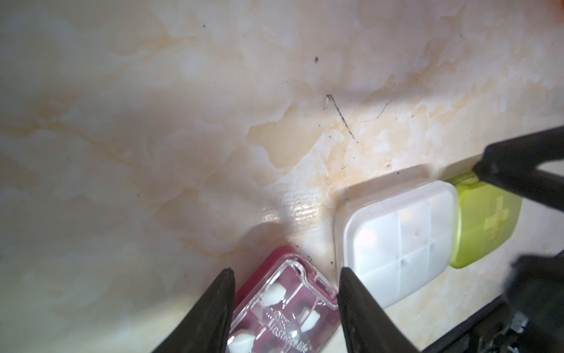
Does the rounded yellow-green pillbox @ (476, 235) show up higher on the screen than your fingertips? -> Yes
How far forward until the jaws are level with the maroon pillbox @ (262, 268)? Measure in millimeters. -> About 12 millimeters
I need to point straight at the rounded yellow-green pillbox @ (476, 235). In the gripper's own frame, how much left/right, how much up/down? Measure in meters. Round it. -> 0.16 meters right, 0.03 meters down
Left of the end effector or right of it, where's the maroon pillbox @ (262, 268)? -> Left
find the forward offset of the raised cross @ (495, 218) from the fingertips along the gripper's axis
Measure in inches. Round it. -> About 3 inches
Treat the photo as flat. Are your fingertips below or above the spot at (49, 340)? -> Above
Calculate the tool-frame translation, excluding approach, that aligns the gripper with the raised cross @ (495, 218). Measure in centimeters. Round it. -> 18 centimeters right, 2 centimeters down
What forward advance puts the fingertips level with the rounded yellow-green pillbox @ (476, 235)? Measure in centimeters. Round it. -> About 6 centimeters
